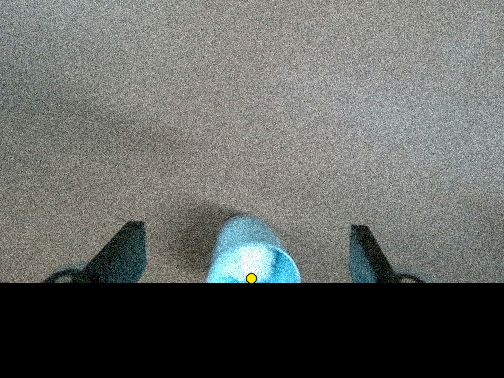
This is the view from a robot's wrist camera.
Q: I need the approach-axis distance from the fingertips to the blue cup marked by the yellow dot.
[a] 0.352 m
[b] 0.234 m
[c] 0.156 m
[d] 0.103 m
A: [c] 0.156 m
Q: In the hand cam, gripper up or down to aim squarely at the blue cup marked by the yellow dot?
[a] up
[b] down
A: [b] down
